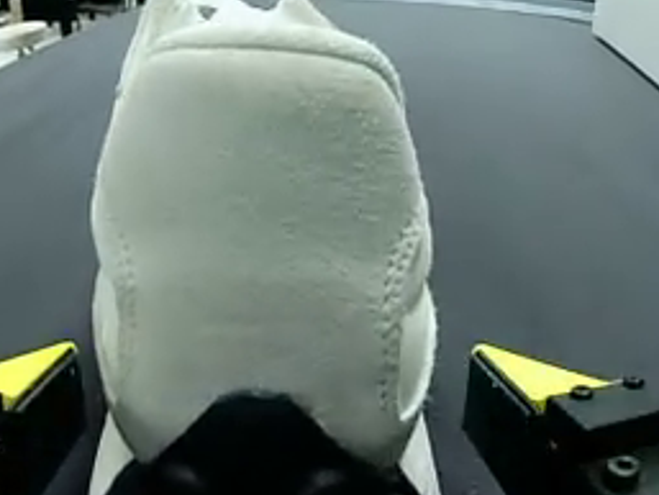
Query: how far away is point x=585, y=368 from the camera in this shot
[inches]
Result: Estimated at 6.9 in.
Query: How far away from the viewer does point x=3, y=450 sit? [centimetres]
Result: I'd estimate 7.3 cm.
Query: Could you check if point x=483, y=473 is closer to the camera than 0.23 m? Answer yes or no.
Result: yes
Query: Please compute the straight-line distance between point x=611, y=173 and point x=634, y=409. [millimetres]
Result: My estimate is 271 mm.
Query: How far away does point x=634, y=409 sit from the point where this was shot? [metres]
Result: Point x=634, y=409 sits about 0.070 m away.
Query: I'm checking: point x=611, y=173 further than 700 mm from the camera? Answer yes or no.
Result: no
